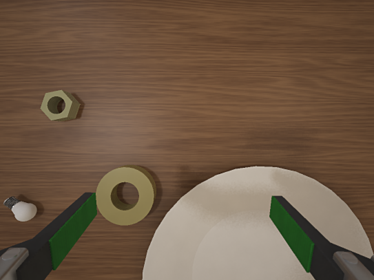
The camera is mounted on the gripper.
[INFO] the nut located at (53,103) z distance from camera (inches): 9
[INFO] the spot at (358,206) z distance from camera (inches): 10
[INFO] the bulb located at (21,208) z distance from camera (inches): 9
[INFO] the spot at (315,6) z distance from camera (inches): 9
[INFO] the plate located at (243,238) z distance from camera (inches): 9
[INFO] the spot at (362,161) z distance from camera (inches): 10
